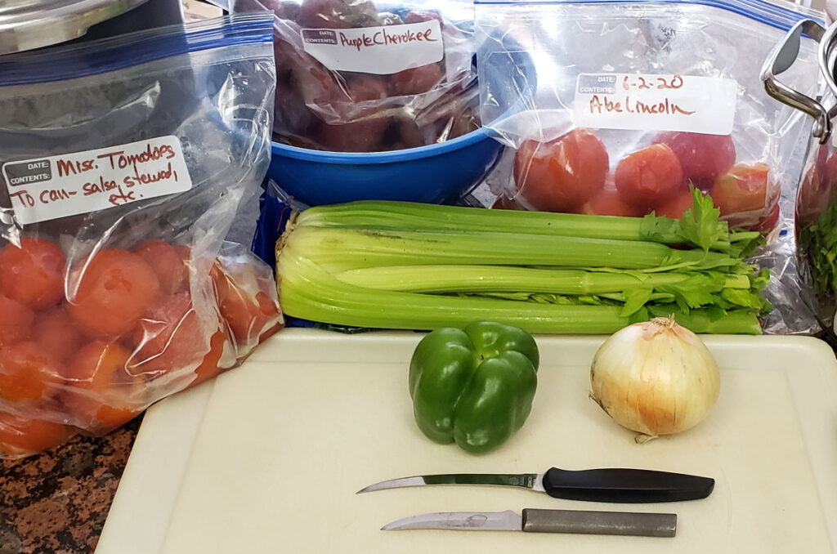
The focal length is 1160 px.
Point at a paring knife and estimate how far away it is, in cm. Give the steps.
Position in the image: (581, 483)
Edge pixels: (360, 490), (713, 485)
Size in pixels = sqrt((713 - 360)**2 + (490 - 485)**2) = 353 px
True size ~ 22.6 cm
Depth = focal length * true size / size in pixels = 1160 * 22.6 / 353 = 74.3 cm
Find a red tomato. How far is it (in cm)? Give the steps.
Position in the image: (561, 171)
Edge pixels: (517, 185), (606, 154)
Size in pixels = sqrt((606 - 517)**2 + (185 - 154)**2) = 94 px
True size ~ 7.1 cm
Depth = focal length * true size / size in pixels = 1160 * 7.1 / 94 = 87.6 cm
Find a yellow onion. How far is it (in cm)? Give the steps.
Position in the image: (655, 378)
Edge pixels: (590, 367), (719, 388)
Size in pixels = sqrt((719 - 590)**2 + (388 - 367)**2) = 131 px
True size ~ 8.5 cm
Depth = focal length * true size / size in pixels = 1160 * 8.5 / 131 = 75.3 cm
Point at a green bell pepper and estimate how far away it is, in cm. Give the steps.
Position in the image: (473, 383)
Edge pixels: (419, 426), (530, 337)
Size in pixels = sqrt((530 - 419)**2 + (426 - 337)**2) = 142 px
True size ~ 9.3 cm
Depth = focal length * true size / size in pixels = 1160 * 9.3 / 142 = 76.0 cm
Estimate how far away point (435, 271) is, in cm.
86.1
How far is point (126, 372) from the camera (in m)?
0.773
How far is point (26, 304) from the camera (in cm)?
75.0
